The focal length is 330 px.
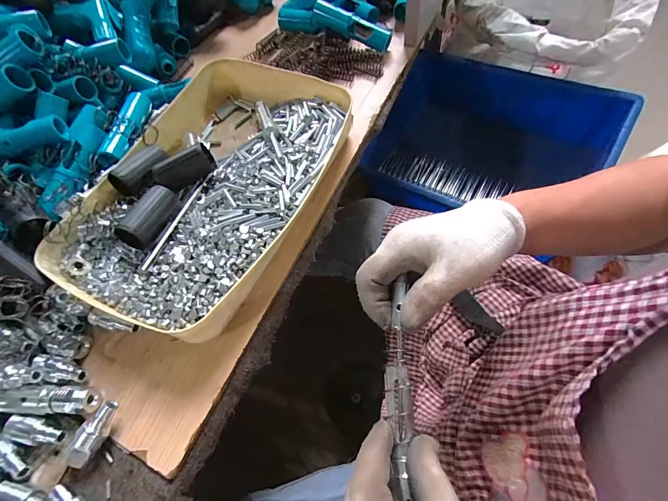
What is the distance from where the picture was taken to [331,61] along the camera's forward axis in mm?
478

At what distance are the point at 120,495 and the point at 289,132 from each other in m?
0.381

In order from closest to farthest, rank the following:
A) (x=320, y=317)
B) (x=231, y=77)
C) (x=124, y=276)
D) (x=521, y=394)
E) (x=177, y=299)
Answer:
(x=521, y=394), (x=177, y=299), (x=124, y=276), (x=231, y=77), (x=320, y=317)

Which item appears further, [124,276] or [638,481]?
[124,276]

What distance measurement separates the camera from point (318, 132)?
389 millimetres

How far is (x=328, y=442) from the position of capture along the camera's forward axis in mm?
740

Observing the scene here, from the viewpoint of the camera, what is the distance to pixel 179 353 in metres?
0.311

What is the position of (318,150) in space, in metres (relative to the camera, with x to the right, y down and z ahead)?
(-0.017, -0.111, 0.372)

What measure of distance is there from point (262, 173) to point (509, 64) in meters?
0.549

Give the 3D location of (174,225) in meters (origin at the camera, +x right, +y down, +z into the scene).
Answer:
(-0.164, -0.026, 0.343)

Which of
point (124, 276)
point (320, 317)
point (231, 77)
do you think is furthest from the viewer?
point (320, 317)

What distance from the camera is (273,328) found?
1.087ft

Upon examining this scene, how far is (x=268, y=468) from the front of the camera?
728 millimetres

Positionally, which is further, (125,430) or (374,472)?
(125,430)

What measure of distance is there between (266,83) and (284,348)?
67.7 cm

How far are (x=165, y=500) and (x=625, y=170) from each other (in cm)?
47.8

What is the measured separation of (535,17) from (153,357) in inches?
44.36

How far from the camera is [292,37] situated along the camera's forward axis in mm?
541

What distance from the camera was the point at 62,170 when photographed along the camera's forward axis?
1.253 ft

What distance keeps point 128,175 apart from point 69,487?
28.7 centimetres

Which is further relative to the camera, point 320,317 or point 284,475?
point 320,317

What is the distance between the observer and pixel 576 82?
57.8 cm

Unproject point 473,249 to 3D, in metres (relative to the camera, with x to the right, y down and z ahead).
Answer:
(0.096, -0.001, 0.230)
